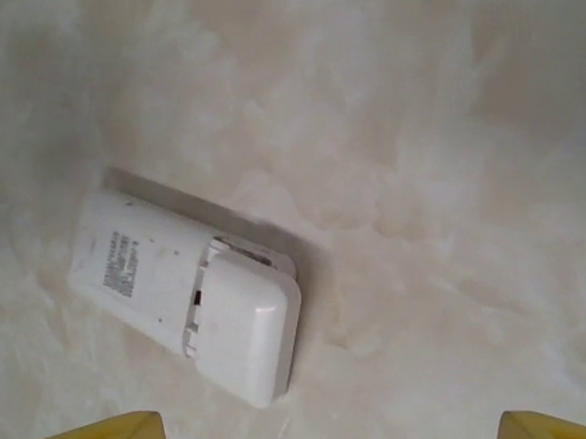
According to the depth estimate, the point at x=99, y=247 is 26.1 cm from the camera.
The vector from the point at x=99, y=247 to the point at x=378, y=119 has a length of 14.6 cm.
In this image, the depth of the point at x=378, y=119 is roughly 19.3 cm.
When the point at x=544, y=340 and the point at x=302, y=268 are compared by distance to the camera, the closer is the point at x=544, y=340.
